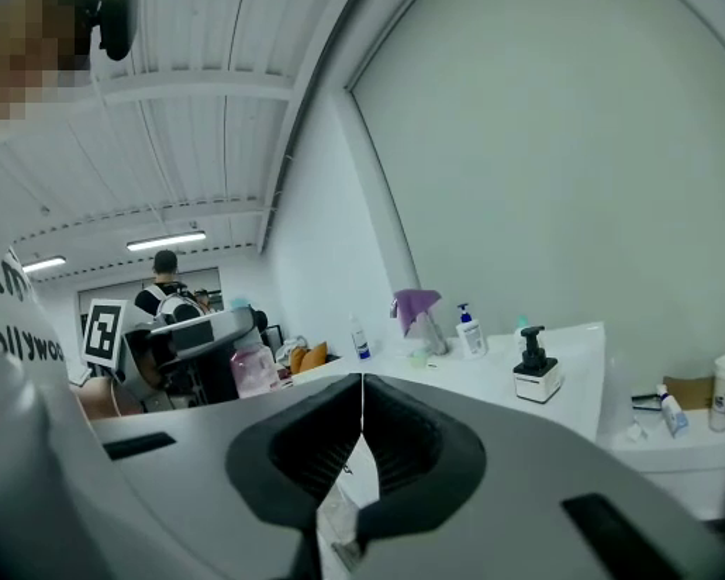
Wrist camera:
[request] Work out how far the point at x=351, y=383 is from the camera's viewpoint.
A) 10.3 cm B) 6.1 cm
[reply] A)
[request] Give me the range from the camera to the point at x=537, y=304.
A) 64.0 cm B) 212.8 cm C) 116.7 cm D) 35.1 cm
[reply] A)
[request] Check whether the point at x=249, y=225 lies at a greater depth than the point at x=369, y=180.
A) Yes B) No
[reply] A)
[request] Which of these is closer to the viewer: the point at x=294, y=234 or the point at x=380, y=279?
A) the point at x=380, y=279 B) the point at x=294, y=234
[reply] A)
